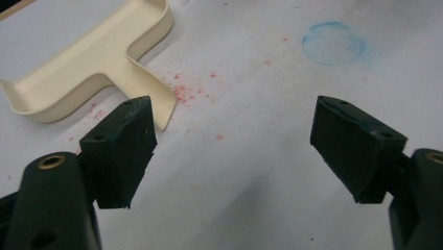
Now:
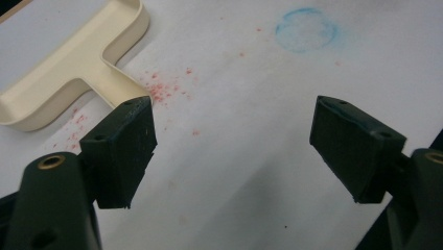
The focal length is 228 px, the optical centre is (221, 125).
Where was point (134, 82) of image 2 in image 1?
[158, 81]
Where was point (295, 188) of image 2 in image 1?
[321, 200]
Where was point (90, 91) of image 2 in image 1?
[110, 86]
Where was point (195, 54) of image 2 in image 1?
[220, 58]
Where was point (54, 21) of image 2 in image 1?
[74, 13]
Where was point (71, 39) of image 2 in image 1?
[91, 32]
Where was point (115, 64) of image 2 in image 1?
[137, 61]
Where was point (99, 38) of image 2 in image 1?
[120, 34]
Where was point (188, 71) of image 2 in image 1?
[212, 74]
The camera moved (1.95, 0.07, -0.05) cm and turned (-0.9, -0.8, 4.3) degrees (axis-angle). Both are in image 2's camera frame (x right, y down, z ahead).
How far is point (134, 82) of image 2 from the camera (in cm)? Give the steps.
Same point in image 1: (158, 81)
Lens distortion: small
With the camera's turn undone = (158, 81) rotated by (0.9, 0.8, -4.3) degrees = (158, 82)
Disparity in x = 158 - 134 = 24 px
Pixels from centre = 158 - 221 = -63 px
Depth = (focal length × move right - pixels from centre × move ahead) / disparity = (228 × 1.95 - (-63) × (-0.05)) / 24 = (444.6 - 3.15) / 24 = 441.45 / 24 = 18.4 cm
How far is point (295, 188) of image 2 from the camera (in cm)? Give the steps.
Same point in image 1: (321, 200)
Lens distortion: small
With the camera's turn undone = (321, 200) rotated by (0.9, 0.8, -4.3) degrees = (330, 189)
Disparity in x = 330 - 295 = 35 px
Pixels from centre = 330 - 221 = 109 px
Depth = (focal length × move right - pixels from centre × move ahead) / disparity = (228 × 1.95 - 109 × (-0.05)) / 35 = (444.6 - (-5.45)) / 35 = 450.05 / 35 = 12.9 cm
